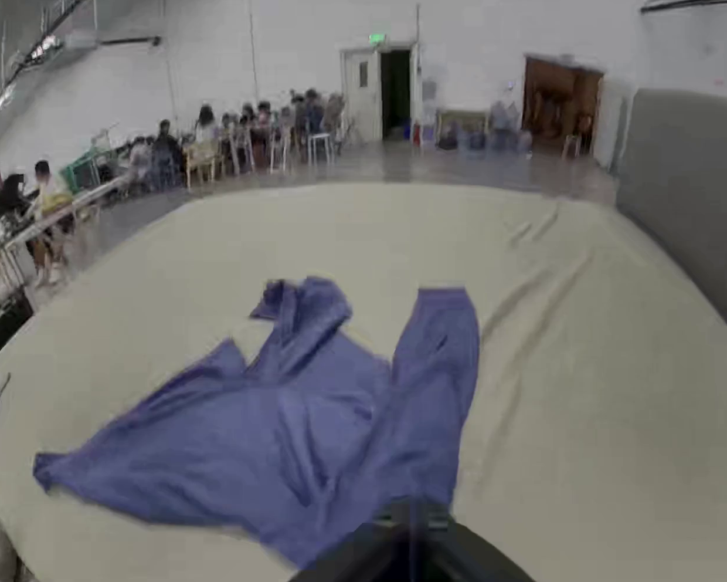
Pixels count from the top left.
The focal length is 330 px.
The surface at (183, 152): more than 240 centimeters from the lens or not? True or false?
true

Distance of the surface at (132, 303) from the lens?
about 70.6 centimeters

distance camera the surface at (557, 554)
about 19.2 centimeters

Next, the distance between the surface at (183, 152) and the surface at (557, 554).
about 666.0 centimeters

